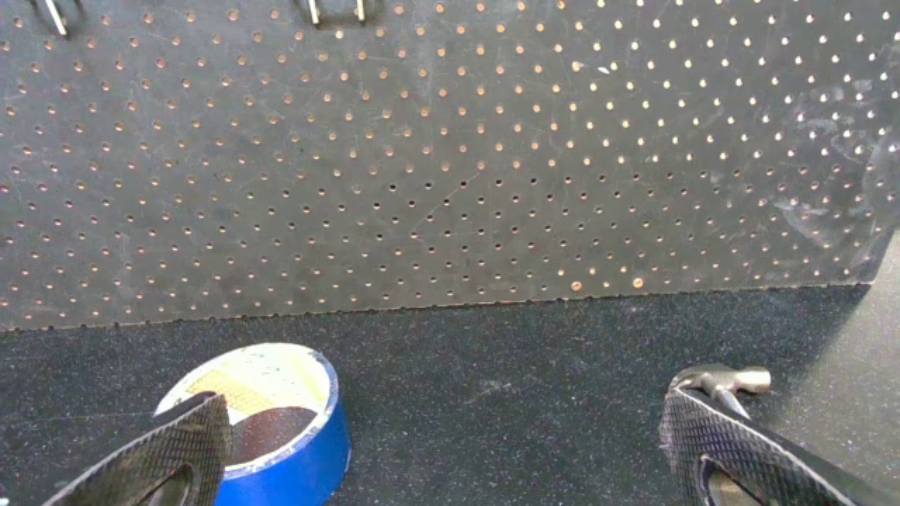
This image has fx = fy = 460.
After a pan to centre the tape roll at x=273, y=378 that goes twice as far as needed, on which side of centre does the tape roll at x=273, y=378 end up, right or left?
right
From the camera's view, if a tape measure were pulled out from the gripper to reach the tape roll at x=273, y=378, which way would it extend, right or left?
left
